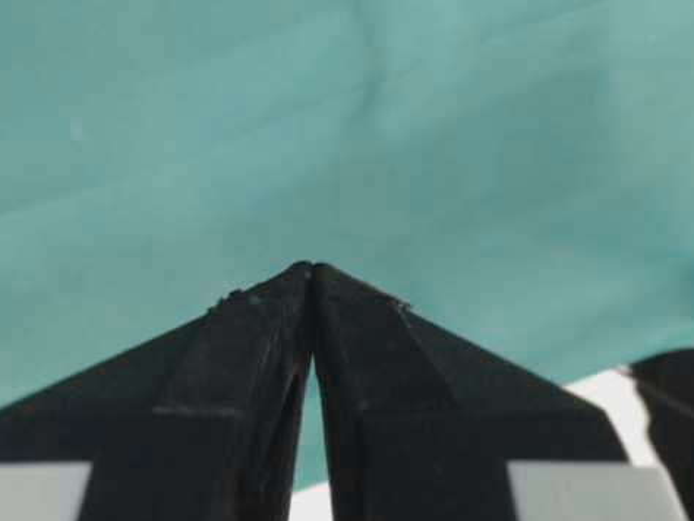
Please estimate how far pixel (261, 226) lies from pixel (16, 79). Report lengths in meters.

0.137 m

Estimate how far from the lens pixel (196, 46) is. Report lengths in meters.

0.420 m

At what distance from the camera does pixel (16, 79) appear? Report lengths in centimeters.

40.4 cm

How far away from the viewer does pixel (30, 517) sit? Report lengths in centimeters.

7.7 cm

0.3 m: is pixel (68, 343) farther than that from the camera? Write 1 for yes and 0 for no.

1

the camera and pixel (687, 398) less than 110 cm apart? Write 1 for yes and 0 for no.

1

